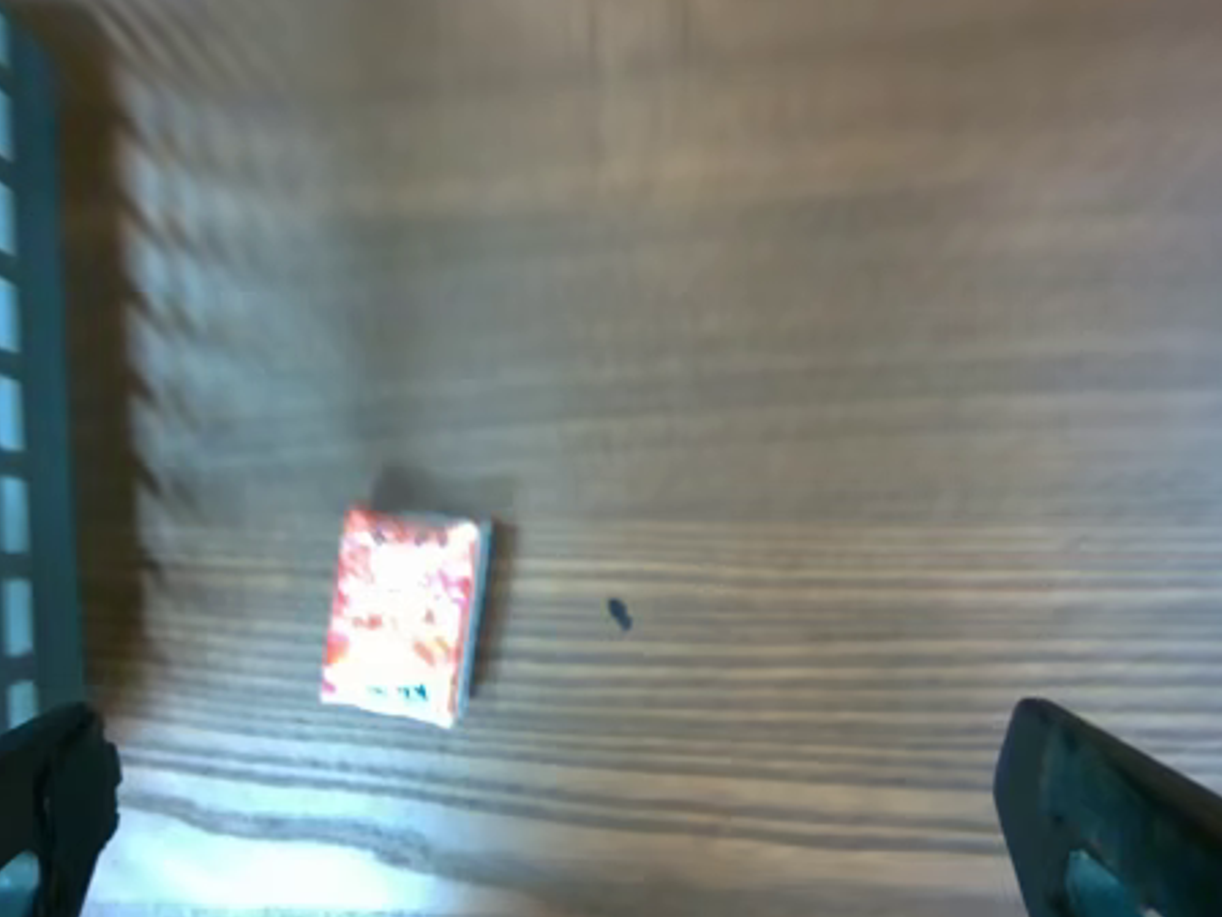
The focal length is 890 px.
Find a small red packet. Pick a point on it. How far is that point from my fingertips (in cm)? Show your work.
Where the fingertips would meet: pixel (549, 749), depth ≈ 9.5 cm
Small red packet: pixel (413, 558), depth ≈ 31.2 cm
Forward = object depth − fingertip depth = 31.2 − 9.5 = 21.7 cm
Right of the fingertips ≈ -5.0 cm
Down from the fingertips ≈ 0.9 cm
Distance = √(forward² + right² + down²) = √(21.7² + (-5.0)² + 0.9²) = 22.3 cm
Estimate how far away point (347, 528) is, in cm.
32.0
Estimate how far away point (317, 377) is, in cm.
35.5
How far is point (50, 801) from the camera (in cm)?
8.4
